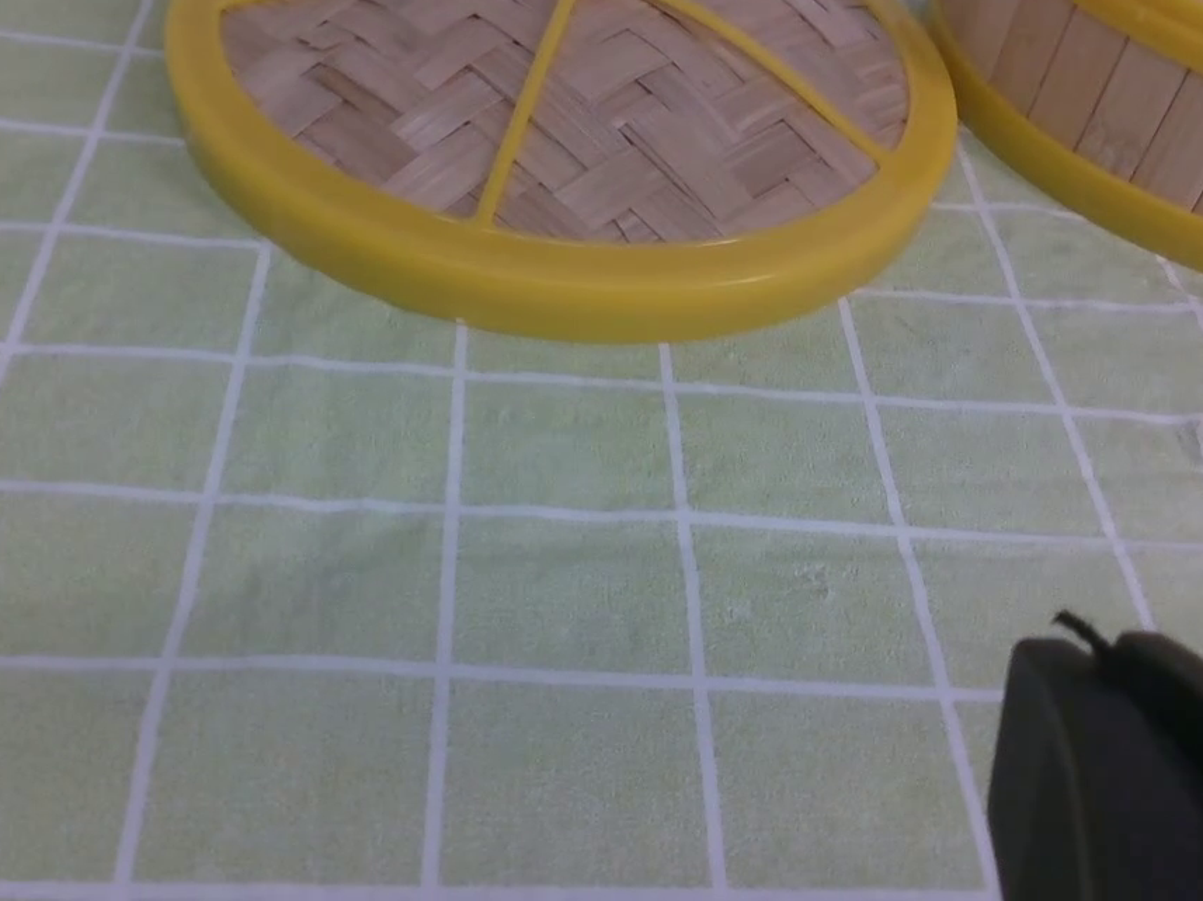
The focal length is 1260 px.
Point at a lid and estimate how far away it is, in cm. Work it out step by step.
Pixel: (594, 75)
Edge pixels: (185, 115), (952, 115)
Apparent size = 952 - 185 = 767 px
Actual size ~ 20.8 cm
Distance = focal length * actual size / apparent size = 1260 * 20.8 / 767 = 34.2 cm
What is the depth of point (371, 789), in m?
0.21
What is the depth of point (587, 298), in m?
0.29
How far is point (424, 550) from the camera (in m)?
0.25
